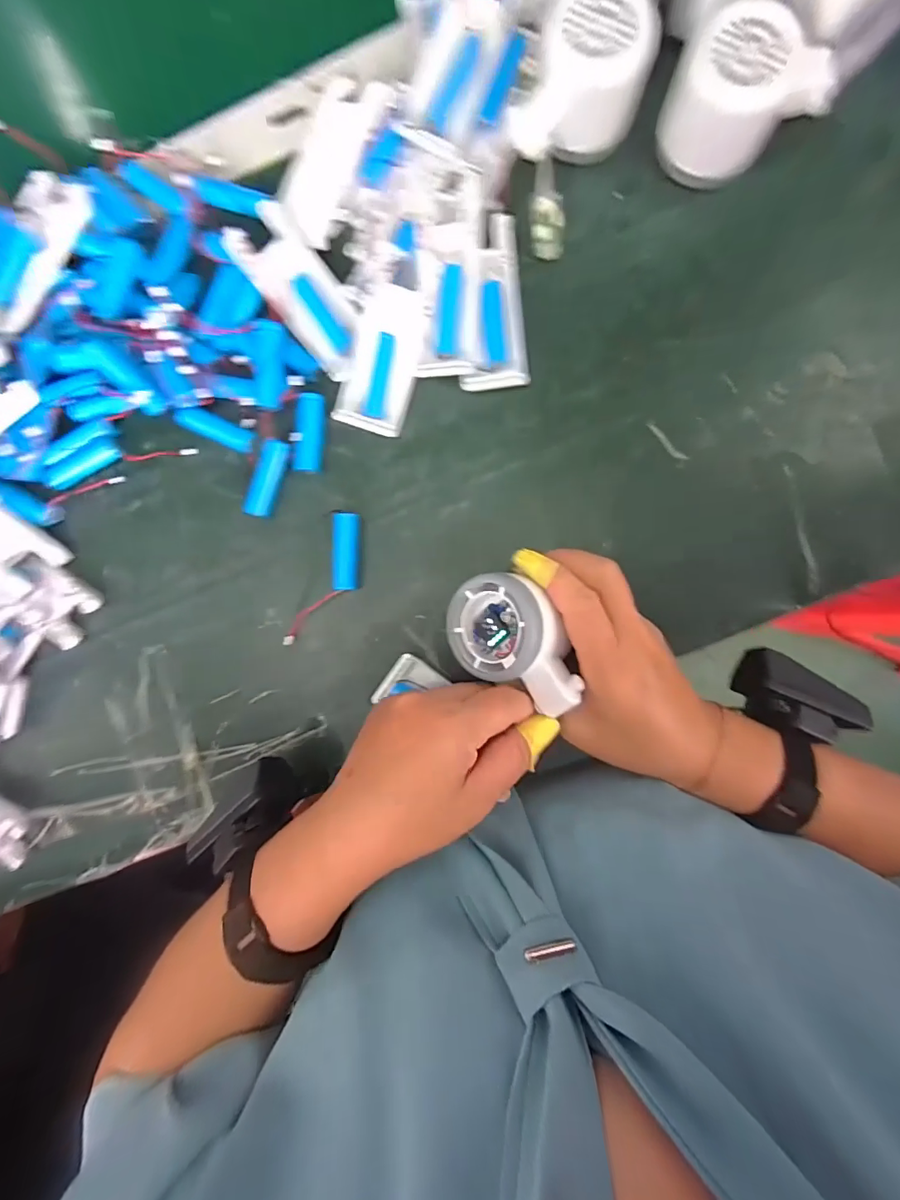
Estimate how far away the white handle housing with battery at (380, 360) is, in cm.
30.1
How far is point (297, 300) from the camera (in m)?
0.289
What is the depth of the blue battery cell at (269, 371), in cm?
30.2
